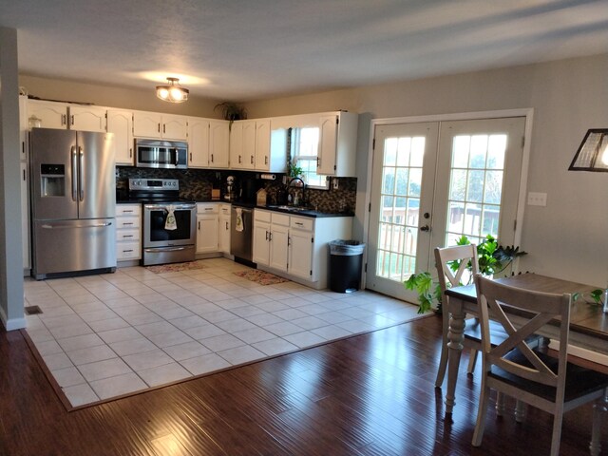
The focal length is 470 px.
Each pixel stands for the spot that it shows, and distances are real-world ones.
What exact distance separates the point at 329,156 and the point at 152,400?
3446 millimetres

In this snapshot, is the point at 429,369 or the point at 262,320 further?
the point at 262,320

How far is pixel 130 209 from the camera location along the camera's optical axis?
615 centimetres

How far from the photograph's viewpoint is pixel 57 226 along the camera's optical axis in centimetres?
540

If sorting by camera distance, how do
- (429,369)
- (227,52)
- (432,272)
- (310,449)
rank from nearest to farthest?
(310,449)
(429,369)
(227,52)
(432,272)

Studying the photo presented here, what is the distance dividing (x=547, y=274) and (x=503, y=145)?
3.86 feet

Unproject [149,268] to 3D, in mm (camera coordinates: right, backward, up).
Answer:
(-2072, -6266, -542)

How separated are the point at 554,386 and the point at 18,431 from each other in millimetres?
2692

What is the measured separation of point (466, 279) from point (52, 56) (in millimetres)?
4573

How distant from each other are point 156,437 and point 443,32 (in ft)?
10.1

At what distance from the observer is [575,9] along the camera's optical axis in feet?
8.72

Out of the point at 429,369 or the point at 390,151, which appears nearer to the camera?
the point at 429,369

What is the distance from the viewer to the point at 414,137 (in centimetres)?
490

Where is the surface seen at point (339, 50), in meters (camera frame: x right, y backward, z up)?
(0.29, -3.85, 1.46)

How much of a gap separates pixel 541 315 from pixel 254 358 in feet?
6.74

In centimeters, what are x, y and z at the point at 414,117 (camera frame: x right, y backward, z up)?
(115, -487, 115)

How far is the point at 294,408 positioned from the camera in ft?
9.23

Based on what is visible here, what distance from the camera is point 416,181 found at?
4.93 metres

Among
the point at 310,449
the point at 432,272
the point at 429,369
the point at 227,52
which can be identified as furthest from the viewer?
the point at 432,272

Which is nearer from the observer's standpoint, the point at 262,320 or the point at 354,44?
the point at 354,44

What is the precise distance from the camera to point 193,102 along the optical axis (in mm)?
7117

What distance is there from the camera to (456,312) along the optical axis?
2758 millimetres

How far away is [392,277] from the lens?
528cm
